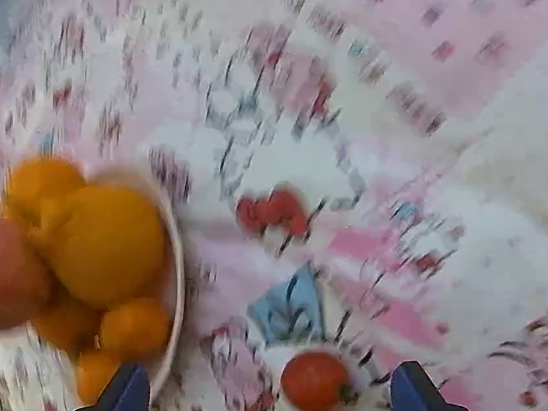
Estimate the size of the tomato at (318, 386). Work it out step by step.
Real size ≈ 3.1 cm
Edge pixels: (297, 355), (333, 408)
Apparent size = √((333 - 297)² + (408 - 355)²) = 64 px
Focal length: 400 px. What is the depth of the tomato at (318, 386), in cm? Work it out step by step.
Distance = focal length × real size / apparent size = 400 × 3.1 / 64 = 19.4 cm
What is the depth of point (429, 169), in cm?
16.8
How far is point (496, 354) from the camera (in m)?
0.146
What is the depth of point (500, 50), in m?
0.137
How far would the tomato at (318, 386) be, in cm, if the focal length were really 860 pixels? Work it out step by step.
Distance = focal length × real size / apparent size = 860 × 3.1 / 64 = 41.7 cm
